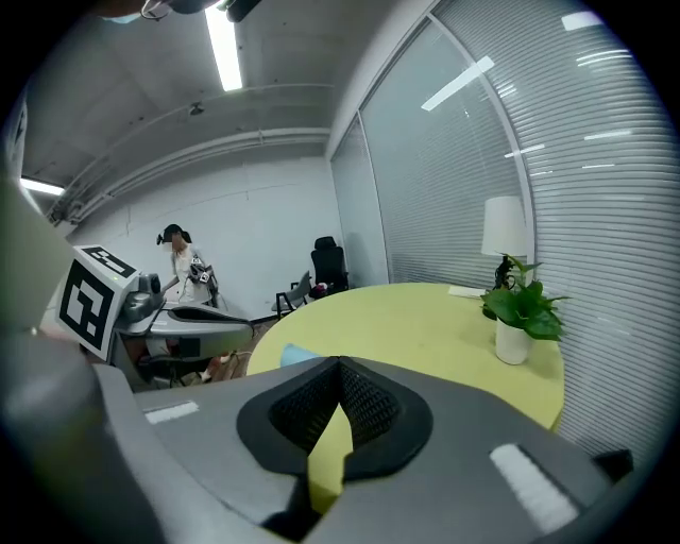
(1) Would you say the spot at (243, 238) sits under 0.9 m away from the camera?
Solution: No.
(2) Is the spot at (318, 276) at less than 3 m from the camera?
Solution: Yes.
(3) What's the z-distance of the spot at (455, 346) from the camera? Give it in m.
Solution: About 0.34 m.
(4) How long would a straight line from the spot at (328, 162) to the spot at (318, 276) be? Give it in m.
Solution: About 1.85 m.
